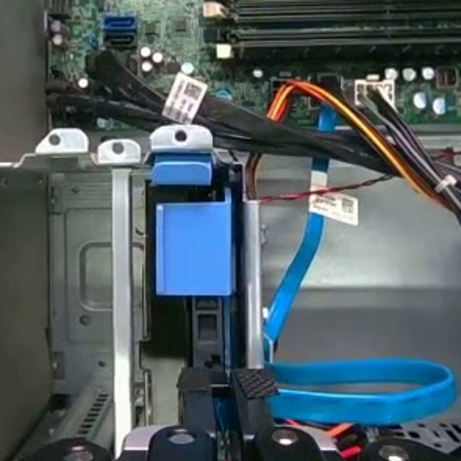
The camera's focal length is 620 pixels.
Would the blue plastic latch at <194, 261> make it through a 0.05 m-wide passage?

Yes.

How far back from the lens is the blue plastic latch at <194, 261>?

The depth is 17.4 cm.

